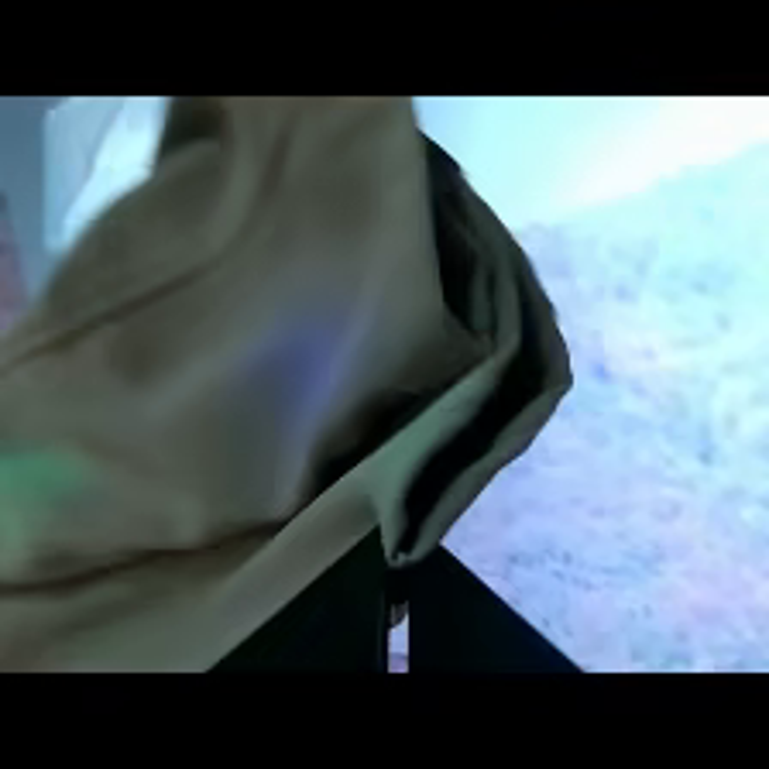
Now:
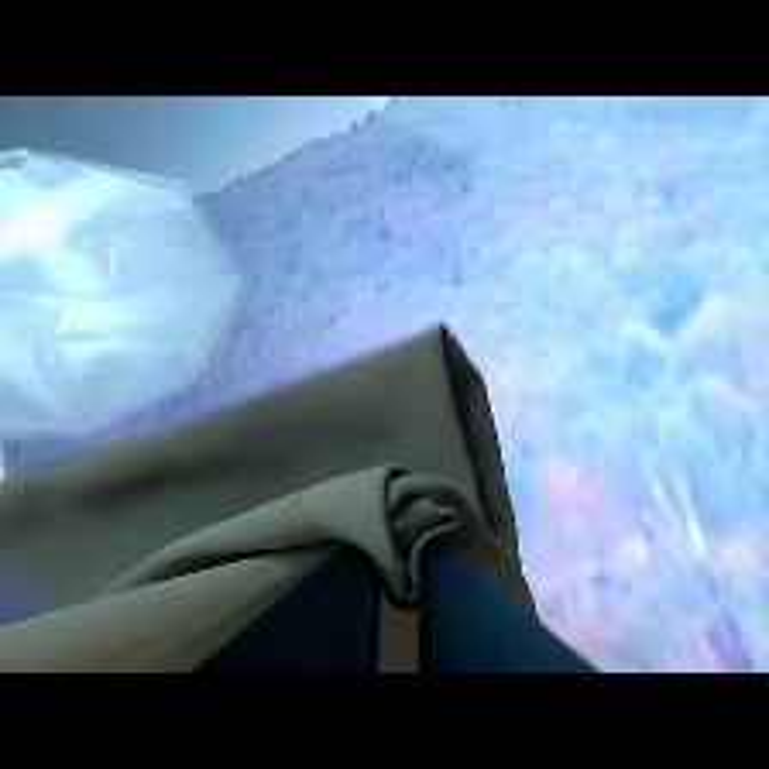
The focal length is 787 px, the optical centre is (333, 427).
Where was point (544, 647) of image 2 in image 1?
on the gripper
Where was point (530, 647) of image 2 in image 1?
on the gripper
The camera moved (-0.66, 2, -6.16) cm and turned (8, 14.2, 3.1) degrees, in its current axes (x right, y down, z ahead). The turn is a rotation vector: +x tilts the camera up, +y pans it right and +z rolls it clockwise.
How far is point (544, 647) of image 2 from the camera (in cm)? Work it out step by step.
Same point in image 1: it moves with the camera, so can't triangulate
Estimated depth ≈ 11.0 cm
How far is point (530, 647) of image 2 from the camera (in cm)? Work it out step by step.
Same point in image 1: it moves with the camera, so can't triangulate
Estimated depth ≈ 11.0 cm
